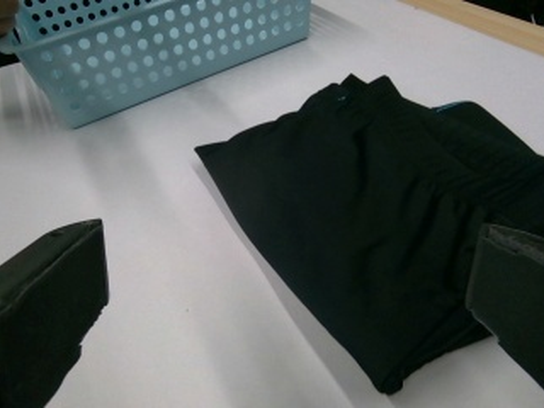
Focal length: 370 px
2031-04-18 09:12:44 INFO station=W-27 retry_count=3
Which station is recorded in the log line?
W-27
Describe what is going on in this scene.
A dark piece of fabric, apparently a garment, lies on a white surface between the two dark jaws of a gripper. Behind it is a light blue plastic basket with perforated sides.
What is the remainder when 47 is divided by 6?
The remainder is 5.
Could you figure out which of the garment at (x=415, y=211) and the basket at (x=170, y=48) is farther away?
the basket
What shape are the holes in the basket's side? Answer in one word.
Round
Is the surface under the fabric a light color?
Yes, it's white.
